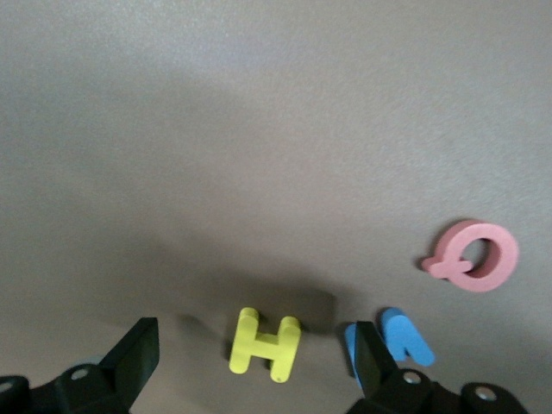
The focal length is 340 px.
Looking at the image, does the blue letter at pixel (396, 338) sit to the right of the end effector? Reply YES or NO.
YES

